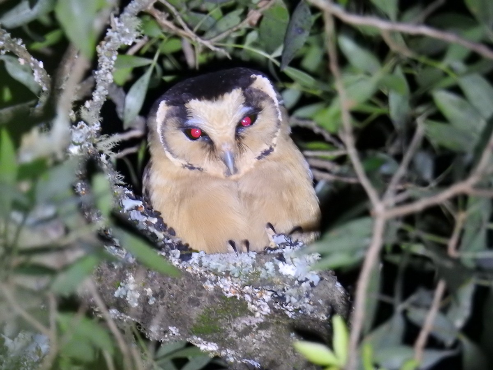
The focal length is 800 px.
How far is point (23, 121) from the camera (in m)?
0.520
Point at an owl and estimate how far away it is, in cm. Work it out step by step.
Location: (227, 164)
Edge pixels: (183, 81), (268, 244)
Size in pixels = sqrt((268 - 183)^2 + (244 - 81)^2) = 184 px
Physical size ≈ 14.5 cm
Distance = focal length * physical size / size in pixels = 800 * 14.5 / 184 = 63.0 cm
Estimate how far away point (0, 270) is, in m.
0.368
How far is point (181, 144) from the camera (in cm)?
64.7
